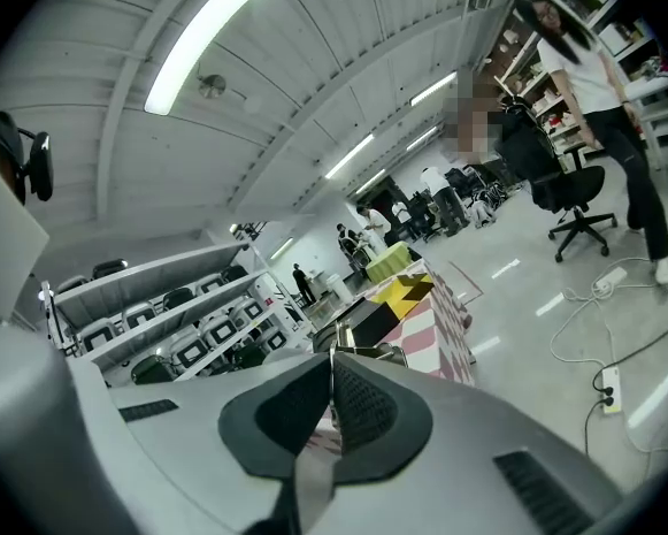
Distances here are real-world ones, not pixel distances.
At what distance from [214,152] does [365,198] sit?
4.855m

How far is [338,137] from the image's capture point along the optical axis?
303.7 centimetres

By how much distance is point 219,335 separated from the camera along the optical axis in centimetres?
135.7

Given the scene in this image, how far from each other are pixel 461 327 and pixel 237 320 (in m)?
1.906

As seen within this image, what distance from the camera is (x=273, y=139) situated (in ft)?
6.982

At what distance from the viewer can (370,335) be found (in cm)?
47.3

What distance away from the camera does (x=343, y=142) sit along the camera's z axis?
3278 millimetres

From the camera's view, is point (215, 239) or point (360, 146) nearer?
point (215, 239)

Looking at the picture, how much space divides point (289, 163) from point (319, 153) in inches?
28.02

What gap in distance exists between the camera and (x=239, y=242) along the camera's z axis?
1.928 metres

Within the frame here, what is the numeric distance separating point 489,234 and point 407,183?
12.125 ft

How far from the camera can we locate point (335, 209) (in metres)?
5.089

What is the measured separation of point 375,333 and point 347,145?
14.022 feet

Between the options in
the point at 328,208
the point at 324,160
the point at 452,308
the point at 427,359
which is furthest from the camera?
the point at 328,208

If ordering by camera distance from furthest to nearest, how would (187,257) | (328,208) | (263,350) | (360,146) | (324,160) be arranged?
1. (328,208)
2. (324,160)
3. (360,146)
4. (263,350)
5. (187,257)

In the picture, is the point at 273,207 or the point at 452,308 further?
the point at 273,207

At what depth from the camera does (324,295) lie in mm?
5966

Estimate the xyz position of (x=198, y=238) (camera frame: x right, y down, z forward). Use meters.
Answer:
(-2.179, -0.464, 2.352)

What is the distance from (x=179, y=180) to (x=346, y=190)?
179.73 inches

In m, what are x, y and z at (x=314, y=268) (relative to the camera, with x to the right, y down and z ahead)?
(-0.654, 0.038, 5.777)

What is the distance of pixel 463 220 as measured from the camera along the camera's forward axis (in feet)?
10.247

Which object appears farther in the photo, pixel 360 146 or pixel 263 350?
pixel 360 146

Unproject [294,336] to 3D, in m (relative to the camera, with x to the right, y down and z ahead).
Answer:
(-0.458, 0.811, 1.931)
